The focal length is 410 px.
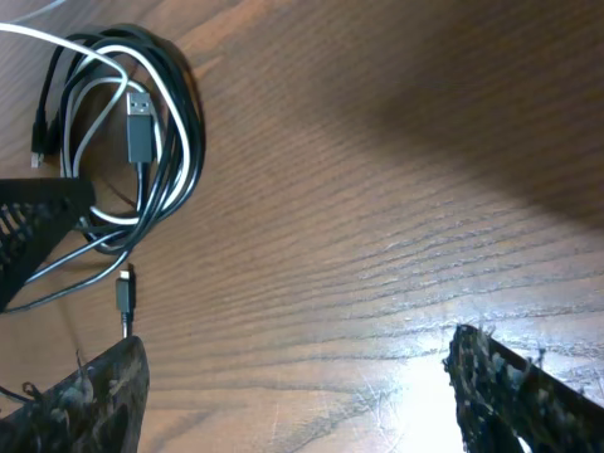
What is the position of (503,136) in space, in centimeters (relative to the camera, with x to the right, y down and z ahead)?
(7.4, -3.3, 15.2)

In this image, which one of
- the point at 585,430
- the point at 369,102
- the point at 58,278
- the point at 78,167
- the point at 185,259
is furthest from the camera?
the point at 58,278

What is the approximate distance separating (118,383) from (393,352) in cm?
12.9

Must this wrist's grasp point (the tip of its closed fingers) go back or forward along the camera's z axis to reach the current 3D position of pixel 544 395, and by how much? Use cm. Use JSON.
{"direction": "back", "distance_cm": 3.0}

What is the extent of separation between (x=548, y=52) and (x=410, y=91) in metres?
0.05

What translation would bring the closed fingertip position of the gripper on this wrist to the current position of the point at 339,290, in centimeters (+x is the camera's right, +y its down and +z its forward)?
(2.1, -0.5, 9.6)

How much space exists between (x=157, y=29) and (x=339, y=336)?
19.6 cm

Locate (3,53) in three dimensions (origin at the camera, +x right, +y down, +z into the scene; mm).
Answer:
(-237, -137, 312)

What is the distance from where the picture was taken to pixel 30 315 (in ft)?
1.07

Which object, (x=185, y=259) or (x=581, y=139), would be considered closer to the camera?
(x=581, y=139)

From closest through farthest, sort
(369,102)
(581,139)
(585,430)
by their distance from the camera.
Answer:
1. (585,430)
2. (581,139)
3. (369,102)

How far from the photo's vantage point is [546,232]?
14.9 cm

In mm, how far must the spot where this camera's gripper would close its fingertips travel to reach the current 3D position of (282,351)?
118

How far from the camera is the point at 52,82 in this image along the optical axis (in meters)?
0.28

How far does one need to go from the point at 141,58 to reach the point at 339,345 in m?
0.19

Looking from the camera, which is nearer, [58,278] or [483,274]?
[483,274]

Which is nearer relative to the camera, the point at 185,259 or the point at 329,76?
the point at 329,76

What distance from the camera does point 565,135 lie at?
5.64 inches

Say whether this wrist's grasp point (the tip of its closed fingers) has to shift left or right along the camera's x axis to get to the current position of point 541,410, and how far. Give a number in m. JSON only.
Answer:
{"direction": "right", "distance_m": 0.040}

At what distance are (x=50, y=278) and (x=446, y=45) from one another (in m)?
0.31

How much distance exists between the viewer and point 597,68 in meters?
0.14

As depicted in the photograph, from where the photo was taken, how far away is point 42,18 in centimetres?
28.3

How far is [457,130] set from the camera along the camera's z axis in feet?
0.52

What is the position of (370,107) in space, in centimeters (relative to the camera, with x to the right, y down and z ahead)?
(2.9, -5.1, 17.5)

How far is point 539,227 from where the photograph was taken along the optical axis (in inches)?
5.90

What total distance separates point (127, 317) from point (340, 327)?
0.487ft

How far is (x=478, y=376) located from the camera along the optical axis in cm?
8.3
